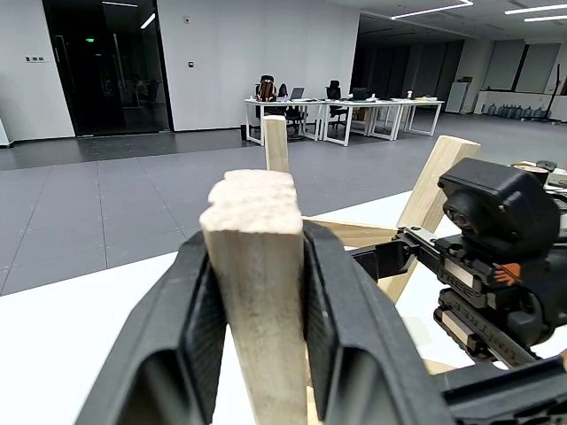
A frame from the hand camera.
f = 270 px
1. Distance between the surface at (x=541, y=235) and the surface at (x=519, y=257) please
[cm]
1.4 centimeters
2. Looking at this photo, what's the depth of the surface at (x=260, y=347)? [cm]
8.2 centimeters
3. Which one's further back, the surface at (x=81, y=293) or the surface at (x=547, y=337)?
the surface at (x=81, y=293)
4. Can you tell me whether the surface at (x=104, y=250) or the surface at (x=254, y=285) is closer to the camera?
the surface at (x=254, y=285)
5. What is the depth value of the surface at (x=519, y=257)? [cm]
13.5 centimeters
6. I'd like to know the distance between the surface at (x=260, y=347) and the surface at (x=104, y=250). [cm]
174.2 centimeters
